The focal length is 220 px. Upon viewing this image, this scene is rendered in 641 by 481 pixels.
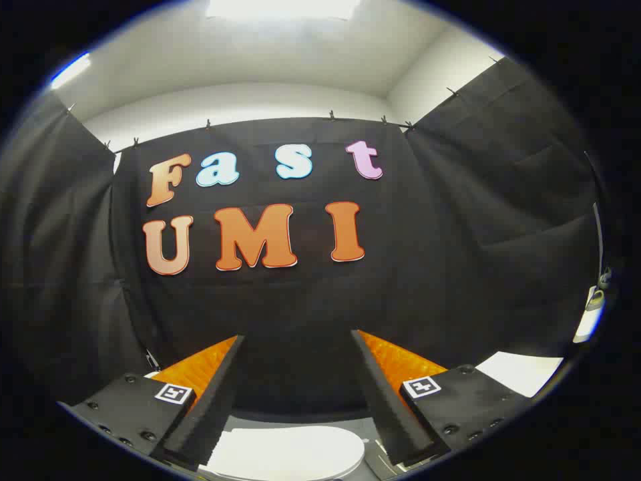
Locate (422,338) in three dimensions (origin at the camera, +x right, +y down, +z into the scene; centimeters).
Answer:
(56.7, 58.8, 97.7)

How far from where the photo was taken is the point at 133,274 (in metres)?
0.870

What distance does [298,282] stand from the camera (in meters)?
0.982

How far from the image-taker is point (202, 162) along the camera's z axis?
3.548 ft

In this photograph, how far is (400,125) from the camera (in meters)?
1.506

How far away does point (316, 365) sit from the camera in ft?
3.023

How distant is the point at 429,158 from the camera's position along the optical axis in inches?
50.54

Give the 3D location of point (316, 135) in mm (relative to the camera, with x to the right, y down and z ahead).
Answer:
(-10, -784, 1282)

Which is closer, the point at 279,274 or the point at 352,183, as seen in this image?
the point at 279,274

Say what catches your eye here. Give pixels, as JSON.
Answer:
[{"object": "grey floor strip", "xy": [330, 422]}, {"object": "white toilet lid", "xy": [290, 451]}]

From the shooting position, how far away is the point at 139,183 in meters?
0.976

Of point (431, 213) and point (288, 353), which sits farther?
point (431, 213)

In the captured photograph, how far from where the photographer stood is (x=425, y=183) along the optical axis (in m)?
1.258

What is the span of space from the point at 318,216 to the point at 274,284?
0.431 metres

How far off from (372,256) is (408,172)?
0.702 meters

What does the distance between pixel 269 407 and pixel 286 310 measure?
2.312ft

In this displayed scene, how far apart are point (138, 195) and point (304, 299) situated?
119.9cm

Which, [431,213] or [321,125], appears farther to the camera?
[321,125]
